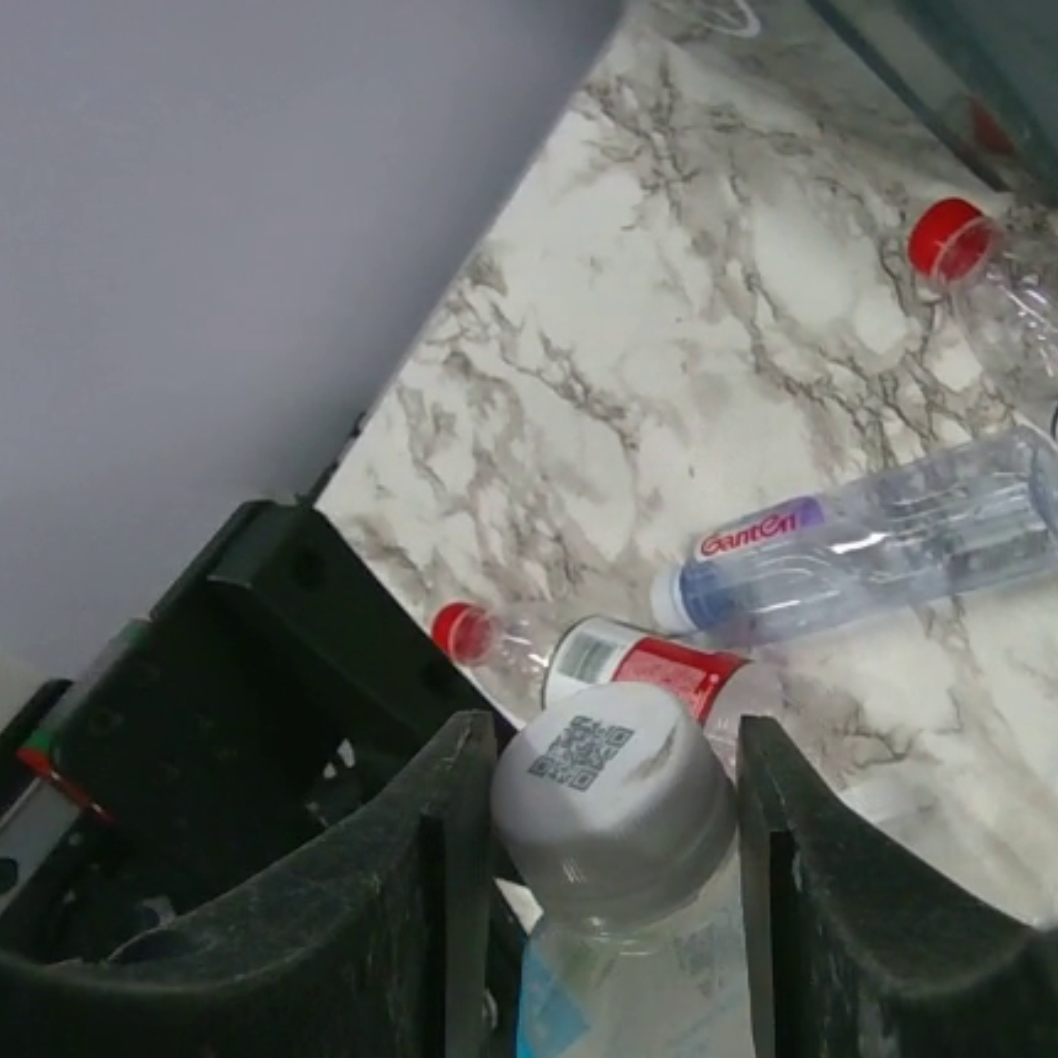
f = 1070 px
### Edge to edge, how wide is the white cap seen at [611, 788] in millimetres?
I'd say 28 millimetres.

